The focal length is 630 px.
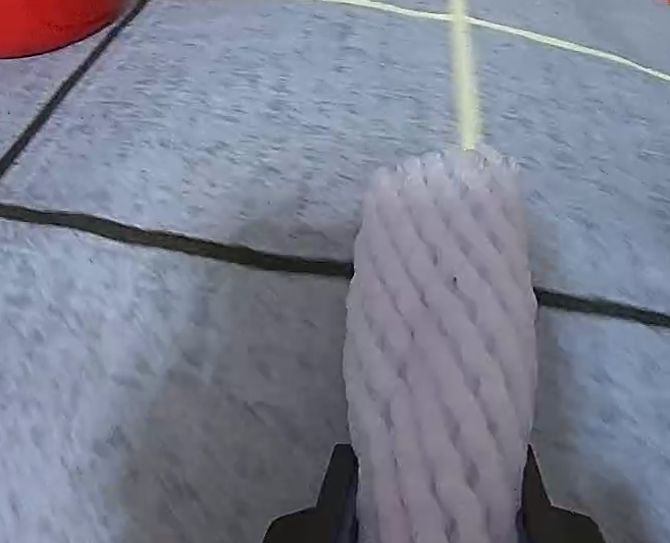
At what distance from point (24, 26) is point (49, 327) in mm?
157

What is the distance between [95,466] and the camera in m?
0.126

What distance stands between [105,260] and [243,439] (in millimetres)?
66

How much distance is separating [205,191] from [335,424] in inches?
3.35

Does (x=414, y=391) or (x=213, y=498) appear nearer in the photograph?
(x=414, y=391)

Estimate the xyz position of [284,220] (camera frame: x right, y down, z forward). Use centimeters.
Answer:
(-1.5, -1.5, 18.0)

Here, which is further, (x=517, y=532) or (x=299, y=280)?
(x=299, y=280)

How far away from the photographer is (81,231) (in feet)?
0.563

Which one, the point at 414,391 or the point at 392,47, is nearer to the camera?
the point at 414,391

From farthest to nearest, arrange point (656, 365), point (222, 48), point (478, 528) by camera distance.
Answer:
point (222, 48), point (656, 365), point (478, 528)

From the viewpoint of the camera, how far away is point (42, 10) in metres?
0.232

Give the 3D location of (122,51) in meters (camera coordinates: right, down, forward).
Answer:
(-0.092, -0.092, 0.243)

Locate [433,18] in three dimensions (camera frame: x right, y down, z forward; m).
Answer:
(0.043, -0.120, 0.277)

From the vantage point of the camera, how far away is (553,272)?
173 millimetres

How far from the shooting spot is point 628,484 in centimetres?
13.0

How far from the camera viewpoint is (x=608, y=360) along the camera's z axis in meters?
0.154

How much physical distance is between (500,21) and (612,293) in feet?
0.567

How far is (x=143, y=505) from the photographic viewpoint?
122 millimetres

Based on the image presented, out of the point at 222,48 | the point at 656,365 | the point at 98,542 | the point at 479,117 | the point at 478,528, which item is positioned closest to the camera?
the point at 478,528

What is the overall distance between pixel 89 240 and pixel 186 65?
9.8 centimetres

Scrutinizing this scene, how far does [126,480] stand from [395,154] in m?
0.132

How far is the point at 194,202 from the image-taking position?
0.183 metres

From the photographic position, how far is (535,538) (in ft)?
0.267
